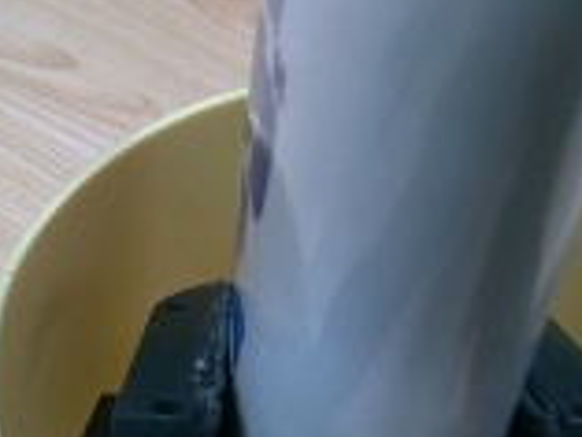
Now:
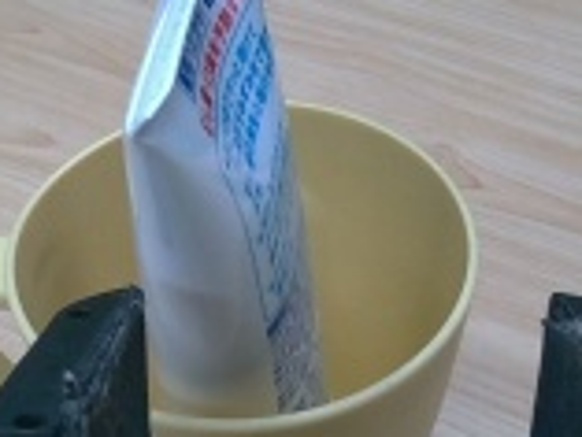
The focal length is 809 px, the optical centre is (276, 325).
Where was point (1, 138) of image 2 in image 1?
[10, 55]
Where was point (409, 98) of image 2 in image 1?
hidden
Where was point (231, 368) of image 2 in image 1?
moved
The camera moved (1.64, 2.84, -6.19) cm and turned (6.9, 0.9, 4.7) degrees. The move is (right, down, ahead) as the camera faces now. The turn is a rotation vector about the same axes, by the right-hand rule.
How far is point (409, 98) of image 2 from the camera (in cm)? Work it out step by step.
Match in image 1: hidden, so can't triangulate
Depth by eye ~ 34.8 cm
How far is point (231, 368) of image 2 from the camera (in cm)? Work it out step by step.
Match in image 1: it moved, so can't triangulate
Depth by eye ~ 12.8 cm
